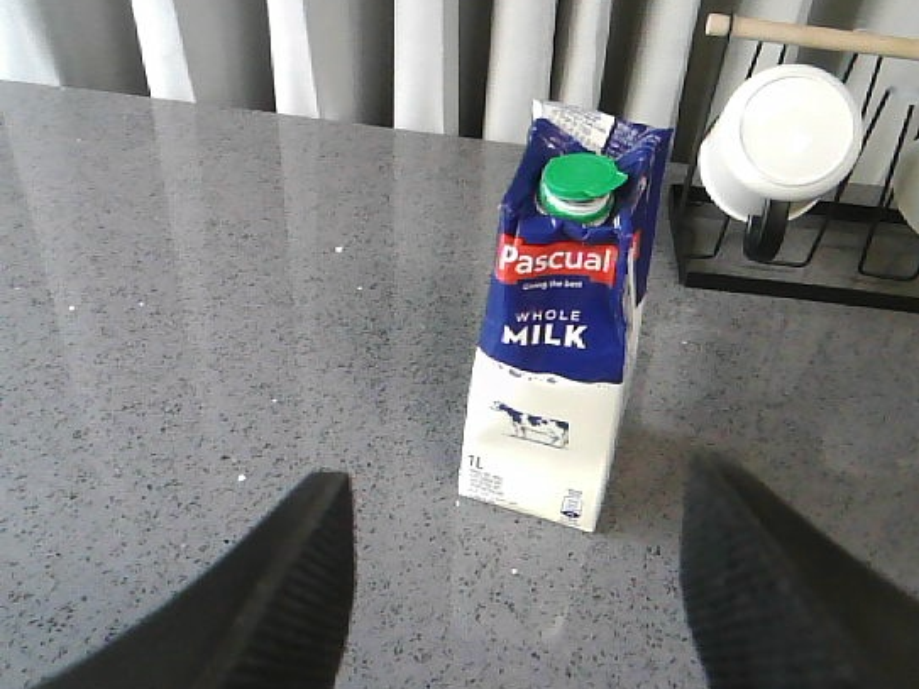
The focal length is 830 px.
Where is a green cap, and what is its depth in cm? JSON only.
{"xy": [577, 176], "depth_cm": 33.6}
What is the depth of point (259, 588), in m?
0.082
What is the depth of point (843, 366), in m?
0.568
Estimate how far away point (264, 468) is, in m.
0.446
